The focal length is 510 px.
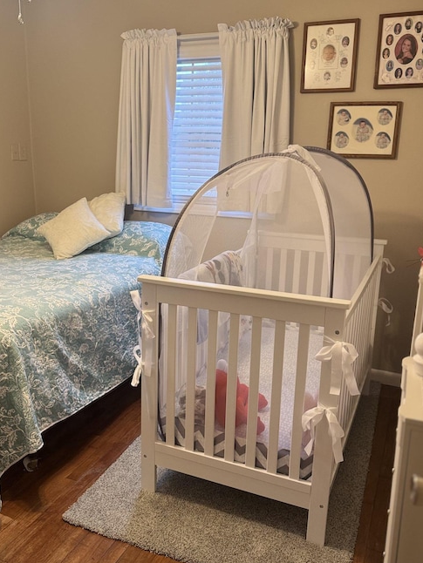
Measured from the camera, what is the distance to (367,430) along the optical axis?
2.69 meters

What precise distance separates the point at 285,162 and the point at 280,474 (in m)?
1.30

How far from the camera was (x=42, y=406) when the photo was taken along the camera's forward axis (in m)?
2.17

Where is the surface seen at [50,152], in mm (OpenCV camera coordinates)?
(-1284, -1023, 3956)

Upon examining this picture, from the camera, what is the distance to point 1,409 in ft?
6.61

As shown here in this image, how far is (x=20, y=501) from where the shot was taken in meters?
2.07

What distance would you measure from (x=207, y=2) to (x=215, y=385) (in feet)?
8.30

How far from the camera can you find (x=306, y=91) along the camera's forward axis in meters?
3.11

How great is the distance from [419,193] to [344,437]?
160 cm

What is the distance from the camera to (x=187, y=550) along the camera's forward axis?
6.07 feet

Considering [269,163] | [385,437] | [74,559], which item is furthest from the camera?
[385,437]

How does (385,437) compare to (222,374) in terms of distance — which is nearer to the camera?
(222,374)

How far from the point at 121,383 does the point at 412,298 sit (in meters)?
1.80

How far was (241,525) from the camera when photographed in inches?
78.2

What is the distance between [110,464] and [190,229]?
45.4 inches

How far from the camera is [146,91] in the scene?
3.42 metres

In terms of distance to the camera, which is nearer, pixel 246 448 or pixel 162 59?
pixel 246 448

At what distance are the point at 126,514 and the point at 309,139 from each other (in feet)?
7.77

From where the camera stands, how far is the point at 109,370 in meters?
2.66

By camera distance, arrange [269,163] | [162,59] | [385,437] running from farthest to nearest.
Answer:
[162,59] → [385,437] → [269,163]

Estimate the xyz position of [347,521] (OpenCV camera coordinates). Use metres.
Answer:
(0.53, 0.95, 2.03)

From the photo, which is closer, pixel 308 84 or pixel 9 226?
pixel 308 84

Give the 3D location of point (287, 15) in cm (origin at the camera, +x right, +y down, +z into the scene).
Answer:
(46, -162, 308)
